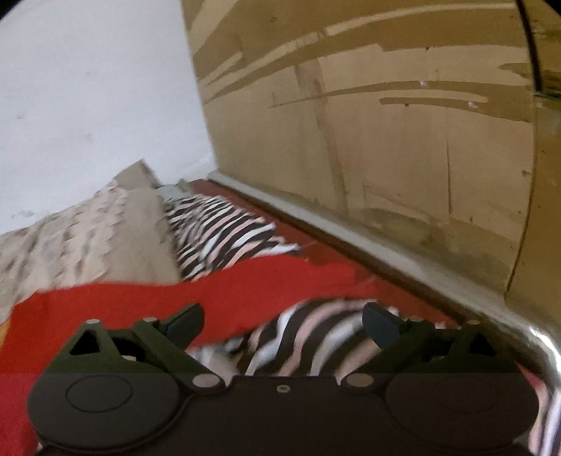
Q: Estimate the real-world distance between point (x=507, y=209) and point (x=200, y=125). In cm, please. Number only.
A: 131.7
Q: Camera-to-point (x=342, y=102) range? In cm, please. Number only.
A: 41.2
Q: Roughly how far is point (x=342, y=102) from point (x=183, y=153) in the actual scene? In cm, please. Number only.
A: 103.5
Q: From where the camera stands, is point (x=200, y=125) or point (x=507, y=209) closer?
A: point (x=507, y=209)
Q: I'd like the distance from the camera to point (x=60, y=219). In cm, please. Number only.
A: 48.5
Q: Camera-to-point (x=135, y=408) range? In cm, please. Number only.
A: 4.0
